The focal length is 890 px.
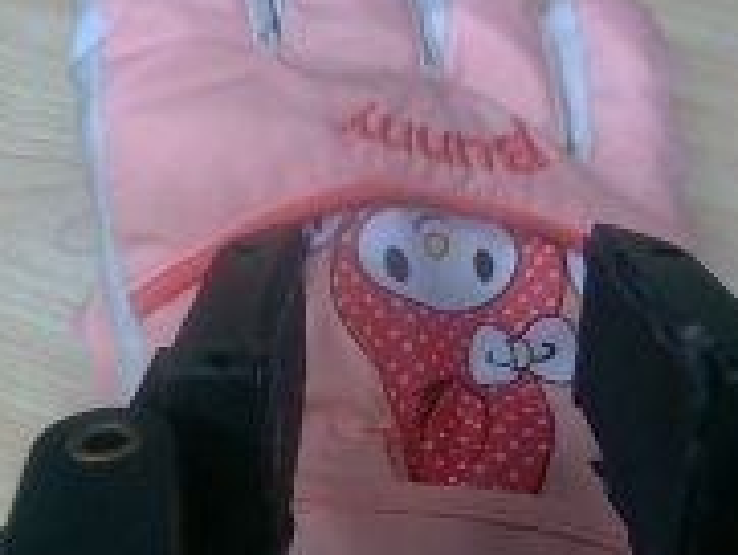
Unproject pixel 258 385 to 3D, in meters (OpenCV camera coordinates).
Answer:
(-0.009, 0.009, 0.073)

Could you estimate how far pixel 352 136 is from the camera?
0.414 ft

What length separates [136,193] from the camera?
124 mm

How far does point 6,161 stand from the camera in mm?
187

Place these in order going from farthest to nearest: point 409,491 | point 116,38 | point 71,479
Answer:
point 116,38, point 409,491, point 71,479

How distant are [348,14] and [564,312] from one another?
0.058 meters

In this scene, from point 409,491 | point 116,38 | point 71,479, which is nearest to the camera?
point 71,479

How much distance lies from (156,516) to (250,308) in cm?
2.5

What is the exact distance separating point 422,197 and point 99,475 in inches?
2.80

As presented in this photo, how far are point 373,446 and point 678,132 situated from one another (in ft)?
0.344

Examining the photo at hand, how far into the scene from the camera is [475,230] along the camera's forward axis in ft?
0.423

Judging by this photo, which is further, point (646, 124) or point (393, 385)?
point (646, 124)

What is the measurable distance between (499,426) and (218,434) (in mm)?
56

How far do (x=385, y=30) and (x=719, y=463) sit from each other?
92 millimetres

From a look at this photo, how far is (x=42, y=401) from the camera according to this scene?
0.162 metres

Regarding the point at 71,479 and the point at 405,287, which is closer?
the point at 71,479

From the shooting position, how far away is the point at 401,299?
12.3 centimetres

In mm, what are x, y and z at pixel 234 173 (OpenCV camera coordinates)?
(-19, -15, 123)

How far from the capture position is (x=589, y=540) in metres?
0.094

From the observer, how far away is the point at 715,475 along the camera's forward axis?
72mm

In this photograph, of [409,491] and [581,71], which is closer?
[409,491]

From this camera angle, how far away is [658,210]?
0.140 m

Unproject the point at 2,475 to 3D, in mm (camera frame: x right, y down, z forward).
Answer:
(-65, 35, 157)
